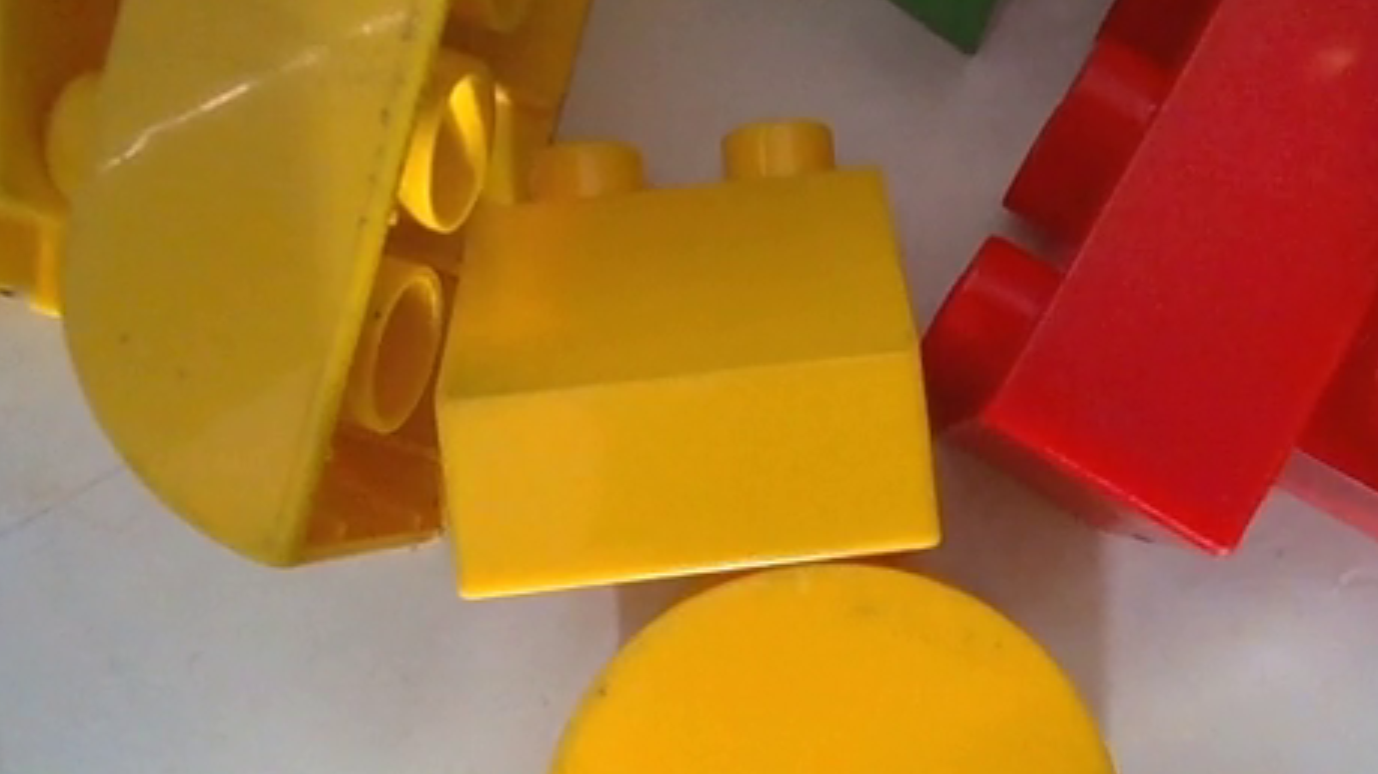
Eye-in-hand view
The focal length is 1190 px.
Q: is the small yellow brick thinner than 61 mm across
Yes or no?
A: Yes.
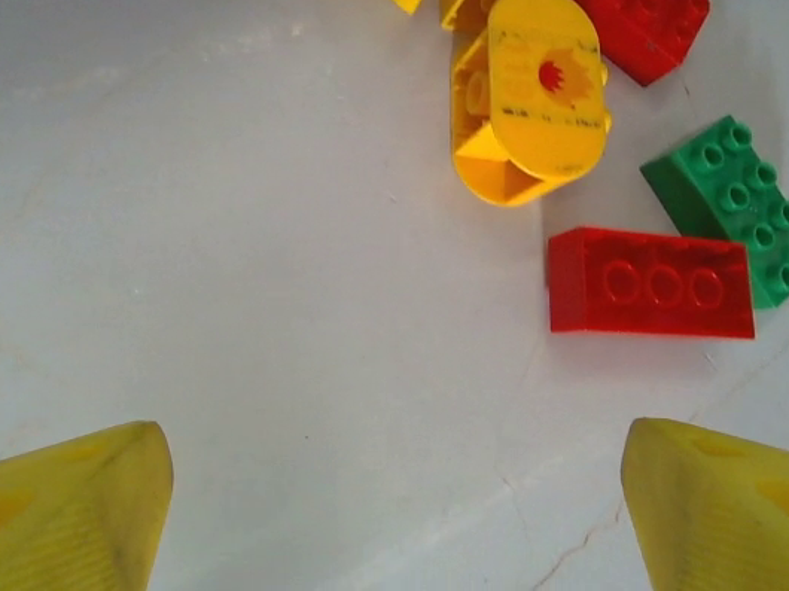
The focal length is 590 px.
Q: is one of the legos thinner than 20 mm across
Yes or no?
A: No.
